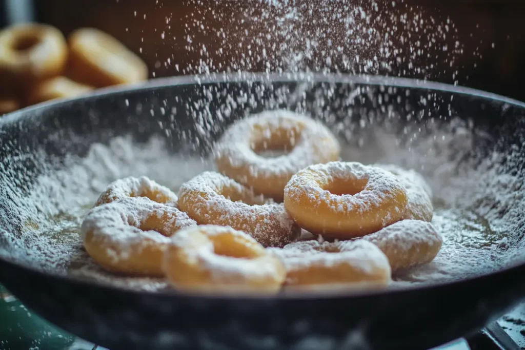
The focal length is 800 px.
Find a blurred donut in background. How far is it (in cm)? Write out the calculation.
Pixel: (102, 59)
Endpoints: (68, 44), (146, 78)
Span in pixels = sqrt((146 - 68)**2 + (78 - 44)**2) = 85 px
Real span ~ 7.9 cm
Depth = focal length * real span / span in pixels = 800 * 7.9 / 85 = 74.4 cm
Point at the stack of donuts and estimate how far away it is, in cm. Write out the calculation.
Pixel: (267, 217)
Endpoints: (81, 230), (430, 206)
Span in pixels = sqrt((430 - 81)**2 + (230 - 206)**2) = 350 px
Real span ~ 17.1 cm
Depth = focal length * real span / span in pixels = 800 * 17.1 / 350 = 39.1 cm
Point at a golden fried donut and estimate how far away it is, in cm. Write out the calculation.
Pixel: (273, 138)
Endpoints: (216, 161), (335, 138)
Span in pixels = sqrt((335 - 216)**2 + (161 - 138)**2) = 121 px
Real span ~ 7.1 cm
Depth = focal length * real span / span in pixels = 800 * 7.1 / 121 = 46.9 cm
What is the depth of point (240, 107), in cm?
53.4
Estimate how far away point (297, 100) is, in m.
0.538
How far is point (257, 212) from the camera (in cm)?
40.2
